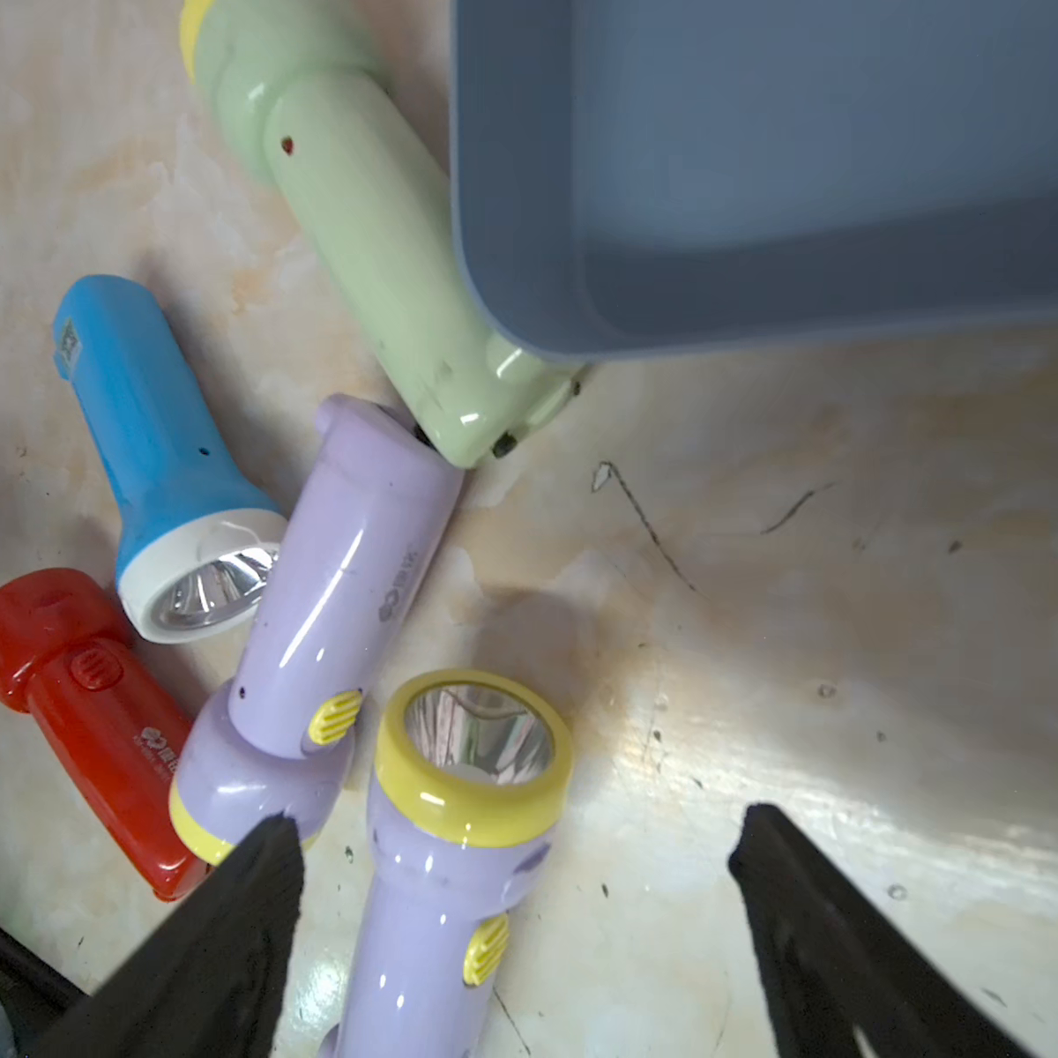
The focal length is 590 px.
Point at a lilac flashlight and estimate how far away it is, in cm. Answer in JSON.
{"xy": [456, 880], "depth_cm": 12.3}
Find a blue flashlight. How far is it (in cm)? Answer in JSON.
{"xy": [154, 439], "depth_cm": 17.9}
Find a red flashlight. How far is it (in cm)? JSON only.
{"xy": [88, 715], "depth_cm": 20.4}
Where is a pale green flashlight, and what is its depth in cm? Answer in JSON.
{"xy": [372, 230], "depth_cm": 13.3}
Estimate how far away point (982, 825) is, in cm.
11.5
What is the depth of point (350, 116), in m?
0.137
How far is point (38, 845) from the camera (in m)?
0.294
